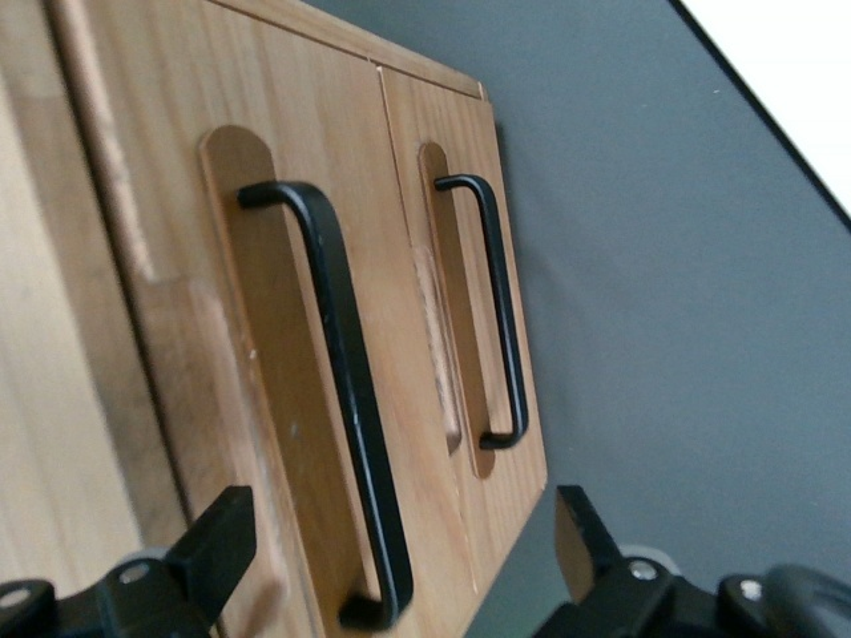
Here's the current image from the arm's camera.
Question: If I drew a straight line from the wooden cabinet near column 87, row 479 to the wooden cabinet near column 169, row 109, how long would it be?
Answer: 104 millimeters

